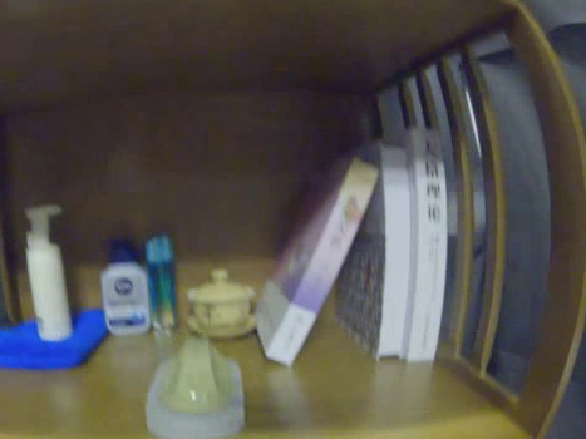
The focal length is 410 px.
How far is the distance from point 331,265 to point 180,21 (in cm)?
29.5

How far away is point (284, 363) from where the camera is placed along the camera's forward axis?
390mm

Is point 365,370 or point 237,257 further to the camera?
point 237,257

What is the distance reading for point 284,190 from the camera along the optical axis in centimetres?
54.7

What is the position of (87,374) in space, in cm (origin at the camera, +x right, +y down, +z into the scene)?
(-19.7, 17.2, 33.0)

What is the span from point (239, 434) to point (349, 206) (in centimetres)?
25.9

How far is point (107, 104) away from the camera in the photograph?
491 millimetres

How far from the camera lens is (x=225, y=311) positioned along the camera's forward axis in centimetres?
45.4

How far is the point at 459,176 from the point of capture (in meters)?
0.376

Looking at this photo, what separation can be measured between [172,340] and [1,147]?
0.389 meters

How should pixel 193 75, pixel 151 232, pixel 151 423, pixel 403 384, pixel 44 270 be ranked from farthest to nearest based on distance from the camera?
pixel 151 232, pixel 193 75, pixel 44 270, pixel 403 384, pixel 151 423

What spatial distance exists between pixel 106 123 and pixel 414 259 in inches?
16.62

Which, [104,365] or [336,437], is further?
[104,365]

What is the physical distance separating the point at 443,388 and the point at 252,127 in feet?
1.376

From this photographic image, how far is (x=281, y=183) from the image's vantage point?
546mm

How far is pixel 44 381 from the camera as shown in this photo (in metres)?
0.301

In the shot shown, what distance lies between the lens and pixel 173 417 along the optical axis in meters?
0.234

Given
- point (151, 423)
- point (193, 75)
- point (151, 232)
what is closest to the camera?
point (151, 423)

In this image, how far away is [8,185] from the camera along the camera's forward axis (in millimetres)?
459

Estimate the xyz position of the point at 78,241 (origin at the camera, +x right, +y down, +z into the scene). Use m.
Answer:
(-0.284, 0.026, 0.488)

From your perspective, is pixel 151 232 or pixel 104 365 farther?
pixel 151 232

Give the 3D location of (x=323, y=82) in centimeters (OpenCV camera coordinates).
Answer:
(5.4, -21.1, 51.4)

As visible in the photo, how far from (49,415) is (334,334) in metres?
0.348
